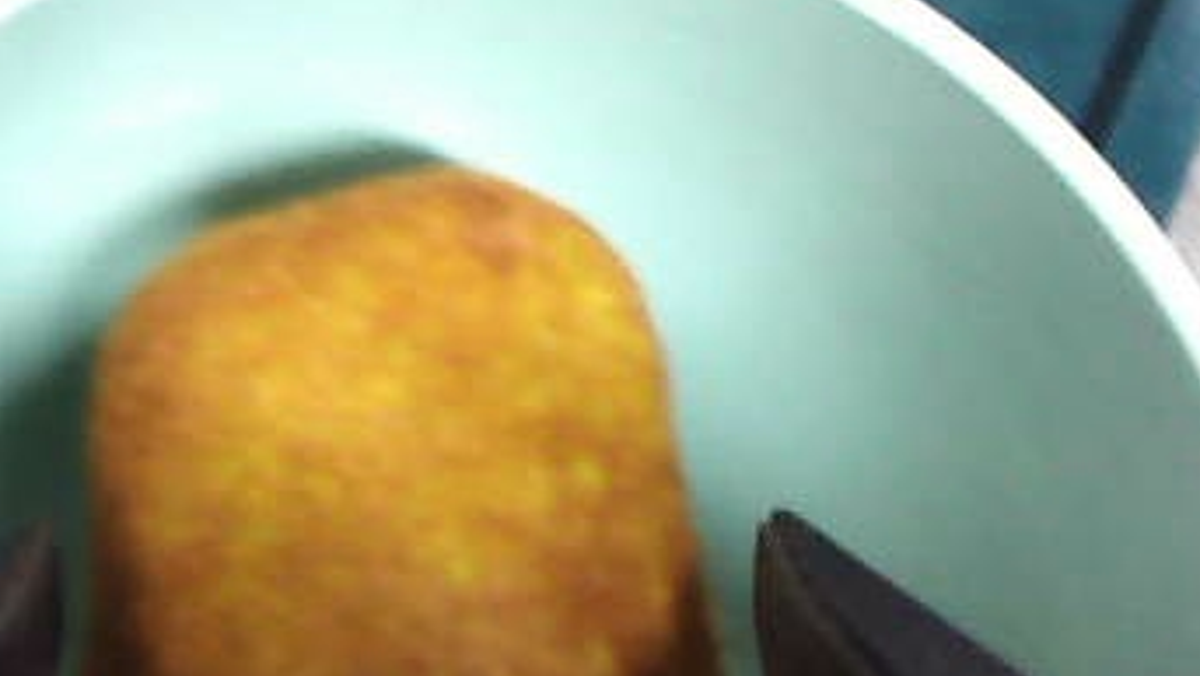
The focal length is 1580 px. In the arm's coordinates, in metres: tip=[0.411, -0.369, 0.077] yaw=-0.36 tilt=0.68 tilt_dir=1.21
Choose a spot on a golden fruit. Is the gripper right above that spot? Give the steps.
Golden fruit: at (397, 583)
Where the gripper would land: (427, 566)
Error right in the picture ≈ -0.002 m
Error up in the picture ≈ -0.002 m
Picture right, in the arm's axes = (cos(yaw), sin(yaw)) = (cos(-0.36), sin(-0.36)) = (0.936, -0.352)
Picture up, in the arm's axes = (-sin(yaw), cos(yaw)) = (0.352, 0.936)
Move = error right * picture right + error up * picture up = -0.002 * (0.936, -0.352) + (-0.002) * (0.352, 0.936) = (-0.003, -0.001) m
Target = tip + move = (0.411, -0.369) + (-0.003, -0.001) = (0.408, -0.370) m
Distance to move = sqrt((-0.003)^2 + (-0.001)^2) = 0.003 m
Lined up (within 0.02 m)? 0.003 < 0.02, so yes
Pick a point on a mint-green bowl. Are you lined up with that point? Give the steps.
Mint-green bowl: at (946, 250)
Where the gripper would land: (427, 566)
Error right in the picture ≈ 0.043 m
Error up in the picture ≈ 0.026 m
Picture right, in the arm's axes = (cos(yaw), sin(yaw)) = (cos(-0.36), sin(-0.36)) = (0.936, -0.352)
Picture up, in the arm's axes = (-sin(yaw), cos(yaw)) = (0.352, 0.936)
Move = error right * picture right + error up * picture up = 0.043 * (0.936, -0.352) + 0.026 * (0.352, 0.936) = (0.049, 0.009) m
Target = tip + move = (0.411, -0.369) + (0.049, 0.009) = (0.460, -0.360) m
Distance to move = sqrt(0.049^2 + 0.009^2) = 0.050 m
Lined up (within 0.02 m)? 0.050 >= 0.02, so no
